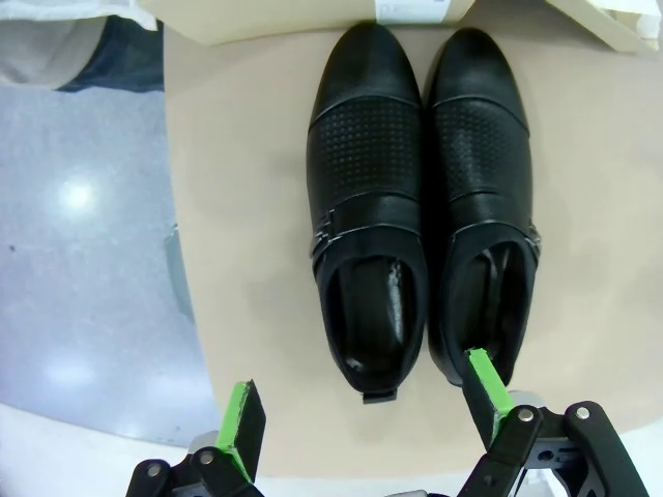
From the lens, the point at x=635, y=310 is about 31.0 cm away.
Comparing how far the point at x=270, y=168 and the point at x=130, y=416 are from the camera, the nearer is the point at x=270, y=168.
The point at x=496, y=35 lies at roughly 25.4 cm from the camera.
A straight line from the point at x=80, y=287 to the point at x=411, y=77 would be 155.4 cm long.
The point at x=80, y=287 sits deeper in the scene than the point at x=411, y=77, by 104.8 cm.
